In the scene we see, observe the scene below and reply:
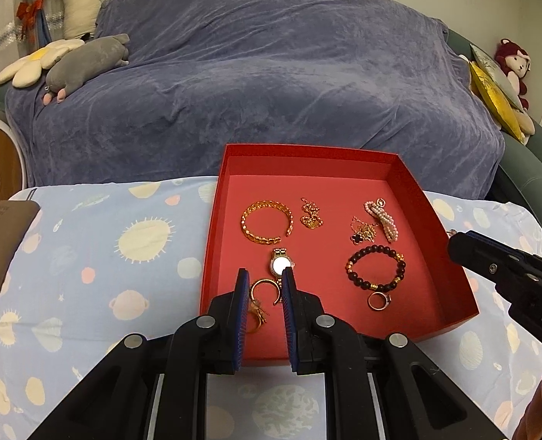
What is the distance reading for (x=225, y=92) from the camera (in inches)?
23.55

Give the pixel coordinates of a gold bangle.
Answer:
(266,222)

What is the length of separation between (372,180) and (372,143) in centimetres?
43.9

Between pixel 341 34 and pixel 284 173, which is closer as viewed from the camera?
pixel 284 173

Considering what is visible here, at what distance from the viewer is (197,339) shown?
0.065 meters

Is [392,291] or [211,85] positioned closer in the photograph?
[392,291]

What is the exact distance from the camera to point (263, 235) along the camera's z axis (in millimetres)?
253

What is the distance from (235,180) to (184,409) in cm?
28.7

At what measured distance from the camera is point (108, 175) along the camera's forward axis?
27.68 inches

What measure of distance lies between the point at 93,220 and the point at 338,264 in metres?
0.295

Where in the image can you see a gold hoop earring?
(265, 290)

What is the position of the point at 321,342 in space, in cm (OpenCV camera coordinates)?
(1.7, 4.1, 7.2)

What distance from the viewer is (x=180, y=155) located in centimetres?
69.2

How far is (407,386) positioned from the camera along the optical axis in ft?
0.148

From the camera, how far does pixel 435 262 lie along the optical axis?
0.217 m

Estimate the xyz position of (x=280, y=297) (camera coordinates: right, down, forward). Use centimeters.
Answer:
(0.9, 6.9, 20.5)

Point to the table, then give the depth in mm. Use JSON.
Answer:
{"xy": [73, 251], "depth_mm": 208}

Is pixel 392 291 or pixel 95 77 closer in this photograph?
pixel 392 291

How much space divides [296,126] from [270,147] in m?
0.415

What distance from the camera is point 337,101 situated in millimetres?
622
